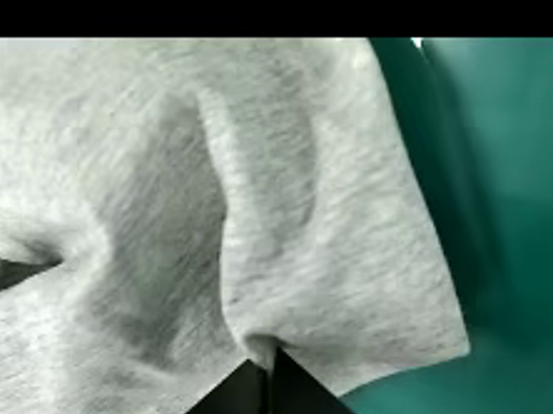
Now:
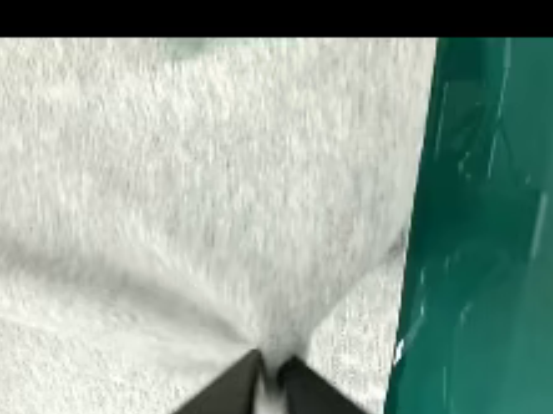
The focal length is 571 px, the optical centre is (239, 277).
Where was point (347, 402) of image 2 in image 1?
on the gripper
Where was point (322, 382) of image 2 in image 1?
on the gripper
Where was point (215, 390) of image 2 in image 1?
on the gripper
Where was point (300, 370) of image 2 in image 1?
on the gripper
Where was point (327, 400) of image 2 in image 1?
on the gripper
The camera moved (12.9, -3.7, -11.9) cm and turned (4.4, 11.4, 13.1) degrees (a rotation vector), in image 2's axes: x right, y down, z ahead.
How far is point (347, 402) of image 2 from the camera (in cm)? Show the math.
In image 1: it moves with the camera, so can't triangulate
Depth by eye ≈ 12.7 cm
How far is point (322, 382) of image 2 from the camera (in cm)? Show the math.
In image 1: it moves with the camera, so can't triangulate
Depth by eye ≈ 14.0 cm
